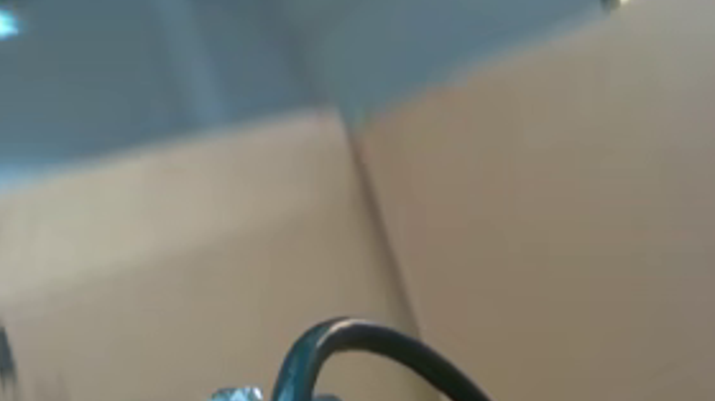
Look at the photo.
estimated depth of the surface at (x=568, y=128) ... 83.3 centimetres
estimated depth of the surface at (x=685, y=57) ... 71.1 centimetres
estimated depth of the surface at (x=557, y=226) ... 88.1 centimetres
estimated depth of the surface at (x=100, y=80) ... 408.0 centimetres
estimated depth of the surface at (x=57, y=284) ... 102.0 centimetres
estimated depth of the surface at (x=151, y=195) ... 114.4 centimetres
